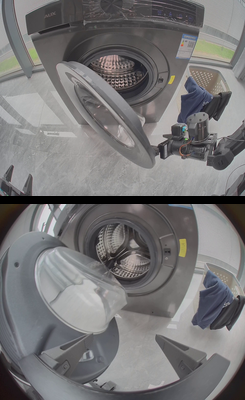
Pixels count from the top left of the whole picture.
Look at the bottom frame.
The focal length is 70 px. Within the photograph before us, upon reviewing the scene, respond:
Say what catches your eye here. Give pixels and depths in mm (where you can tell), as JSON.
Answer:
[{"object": "laundry basket", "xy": [224, 276]}, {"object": "black garment", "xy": [227, 313]}, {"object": "floor", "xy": [142, 354], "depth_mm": 374}, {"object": "blue garment", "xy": [212, 303]}, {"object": "door", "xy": [23, 306]}]

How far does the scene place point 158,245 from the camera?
142 millimetres

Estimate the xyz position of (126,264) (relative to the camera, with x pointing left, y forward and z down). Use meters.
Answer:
(-0.034, 0.521, -0.323)

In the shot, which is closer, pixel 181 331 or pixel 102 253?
pixel 181 331

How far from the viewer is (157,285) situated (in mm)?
268

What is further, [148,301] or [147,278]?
[148,301]

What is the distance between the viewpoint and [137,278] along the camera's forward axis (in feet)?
1.111

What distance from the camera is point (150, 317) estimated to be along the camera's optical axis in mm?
525

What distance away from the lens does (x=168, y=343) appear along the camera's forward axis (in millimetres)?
65

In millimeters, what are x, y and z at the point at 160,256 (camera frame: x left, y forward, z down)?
(-121, 168, -145)

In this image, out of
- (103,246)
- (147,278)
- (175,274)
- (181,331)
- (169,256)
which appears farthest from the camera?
(103,246)

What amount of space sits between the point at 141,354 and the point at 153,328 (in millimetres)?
212

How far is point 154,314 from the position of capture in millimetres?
483

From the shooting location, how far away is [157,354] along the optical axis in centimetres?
34.2

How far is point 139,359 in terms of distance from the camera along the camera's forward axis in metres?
0.363

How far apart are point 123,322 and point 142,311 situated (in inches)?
8.01

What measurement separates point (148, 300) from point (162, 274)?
0.599 feet

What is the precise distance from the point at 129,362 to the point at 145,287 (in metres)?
0.504
